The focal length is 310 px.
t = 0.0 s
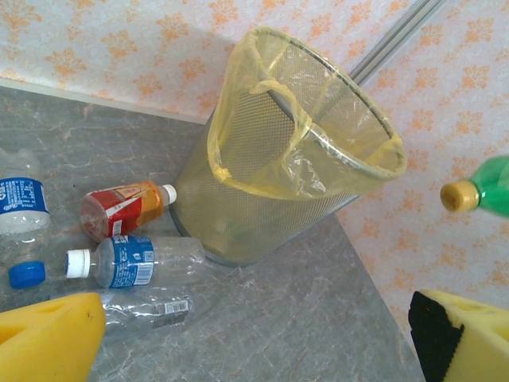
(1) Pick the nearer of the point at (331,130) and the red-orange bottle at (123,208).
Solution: The red-orange bottle at (123,208) is closest.
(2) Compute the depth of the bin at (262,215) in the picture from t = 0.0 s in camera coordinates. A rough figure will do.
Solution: 0.40 m or so.
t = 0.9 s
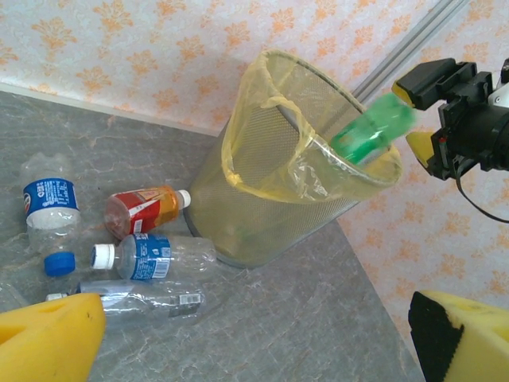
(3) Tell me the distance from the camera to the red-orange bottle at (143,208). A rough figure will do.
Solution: Roughly 0.43 m from the viewpoint.
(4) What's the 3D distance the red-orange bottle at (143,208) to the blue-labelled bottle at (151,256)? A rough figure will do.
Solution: Just about 0.07 m.
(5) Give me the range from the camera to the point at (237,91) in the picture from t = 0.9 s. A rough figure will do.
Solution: Close to 0.72 m.
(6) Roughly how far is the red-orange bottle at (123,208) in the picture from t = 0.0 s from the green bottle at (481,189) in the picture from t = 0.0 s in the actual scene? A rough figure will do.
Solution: Close to 0.39 m.
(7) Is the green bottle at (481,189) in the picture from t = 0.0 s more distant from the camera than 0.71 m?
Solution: No
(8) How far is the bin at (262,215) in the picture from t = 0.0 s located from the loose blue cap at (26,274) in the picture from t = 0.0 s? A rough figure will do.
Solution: Somewhere around 0.26 m.
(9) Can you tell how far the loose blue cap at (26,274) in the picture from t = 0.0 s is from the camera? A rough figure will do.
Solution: 0.31 m.
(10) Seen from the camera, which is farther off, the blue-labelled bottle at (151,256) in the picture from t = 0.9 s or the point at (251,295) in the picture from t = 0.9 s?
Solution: My answer is the point at (251,295) in the picture from t = 0.9 s.
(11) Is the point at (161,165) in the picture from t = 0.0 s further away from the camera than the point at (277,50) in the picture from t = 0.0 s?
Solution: Yes
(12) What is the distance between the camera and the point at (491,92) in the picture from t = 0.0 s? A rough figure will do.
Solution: The depth is 0.62 m.
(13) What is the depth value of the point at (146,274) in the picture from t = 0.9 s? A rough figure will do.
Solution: Estimated at 0.40 m.
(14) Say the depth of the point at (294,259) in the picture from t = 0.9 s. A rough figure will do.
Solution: The point at (294,259) in the picture from t = 0.9 s sits about 0.64 m away.
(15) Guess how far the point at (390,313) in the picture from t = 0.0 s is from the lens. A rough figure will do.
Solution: Somewhere near 0.69 m.
